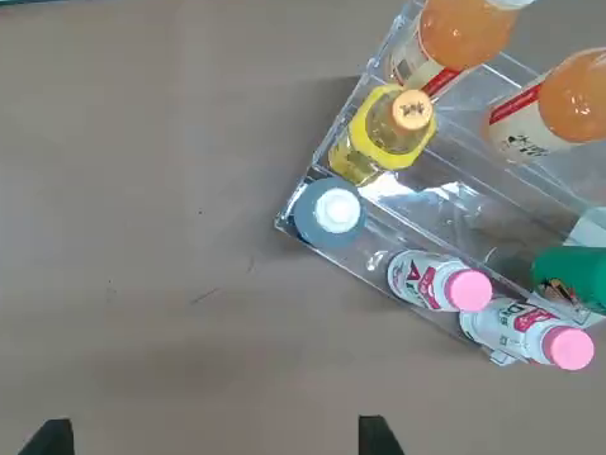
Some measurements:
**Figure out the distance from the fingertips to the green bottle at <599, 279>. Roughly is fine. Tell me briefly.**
From the end effector fingertips to the green bottle at <599, 279> it is 43 cm.

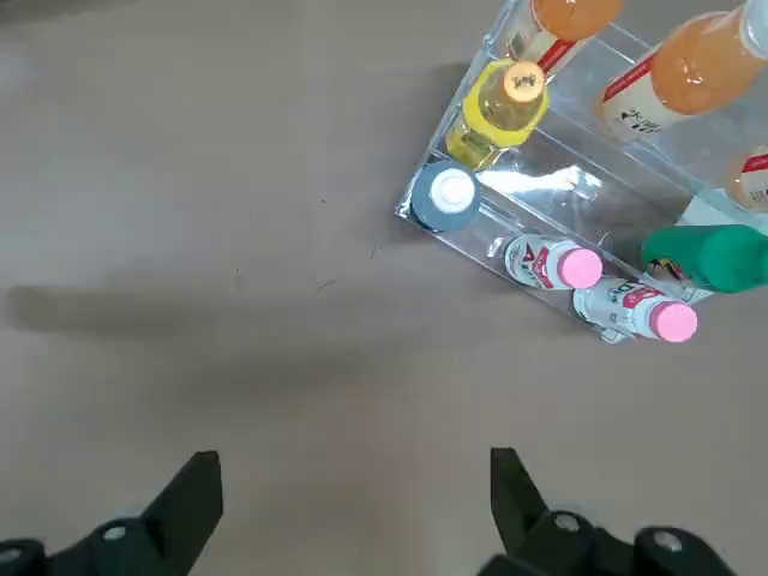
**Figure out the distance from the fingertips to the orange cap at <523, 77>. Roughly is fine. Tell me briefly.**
From the end effector fingertips to the orange cap at <523, 77> it is 28 cm.

